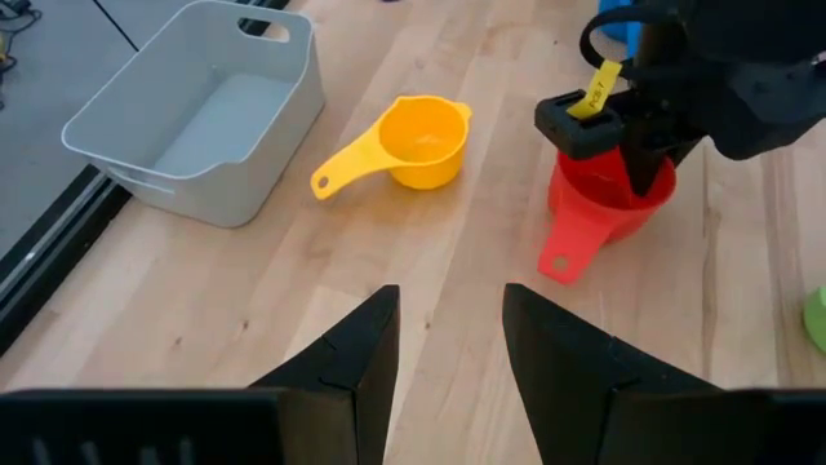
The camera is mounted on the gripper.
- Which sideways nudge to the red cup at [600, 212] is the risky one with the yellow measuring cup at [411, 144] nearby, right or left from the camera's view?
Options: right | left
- left
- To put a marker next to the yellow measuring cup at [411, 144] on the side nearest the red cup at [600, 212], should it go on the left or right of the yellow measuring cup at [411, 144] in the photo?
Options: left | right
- right
